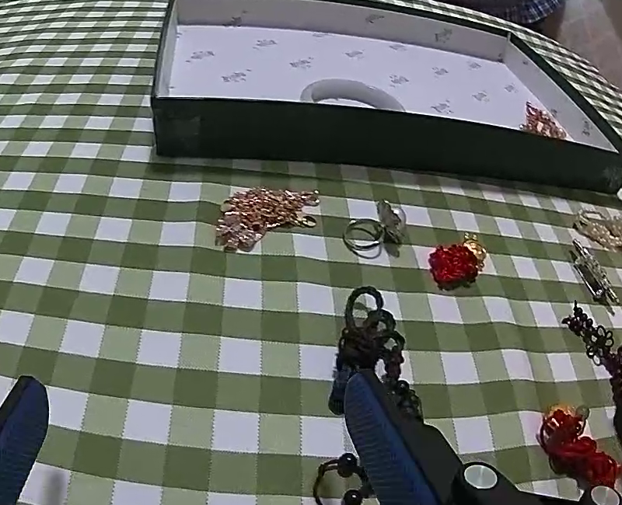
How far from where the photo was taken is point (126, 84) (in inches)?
11.15

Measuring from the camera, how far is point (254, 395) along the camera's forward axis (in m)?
0.155

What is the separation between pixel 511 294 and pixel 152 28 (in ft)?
1.116

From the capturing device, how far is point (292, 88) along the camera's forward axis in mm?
307

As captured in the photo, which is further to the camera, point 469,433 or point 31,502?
point 469,433

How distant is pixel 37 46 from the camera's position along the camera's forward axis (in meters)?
0.314

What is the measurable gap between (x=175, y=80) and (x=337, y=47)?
0.150 meters

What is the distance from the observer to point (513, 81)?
1.341 feet

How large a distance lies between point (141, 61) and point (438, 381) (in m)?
0.286

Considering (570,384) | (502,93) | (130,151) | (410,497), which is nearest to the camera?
(410,497)

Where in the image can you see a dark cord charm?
(375,346)

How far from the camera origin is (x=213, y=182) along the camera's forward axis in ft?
0.743

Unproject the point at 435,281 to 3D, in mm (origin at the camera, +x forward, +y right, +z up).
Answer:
(209, 56, -13)

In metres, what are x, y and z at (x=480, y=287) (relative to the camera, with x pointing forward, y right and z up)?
(0.212, 0.079, -0.016)

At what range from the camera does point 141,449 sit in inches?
5.23

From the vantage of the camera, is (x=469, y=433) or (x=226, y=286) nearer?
(x=469, y=433)

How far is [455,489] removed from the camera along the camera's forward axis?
3.02 inches

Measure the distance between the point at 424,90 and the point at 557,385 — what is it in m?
0.240
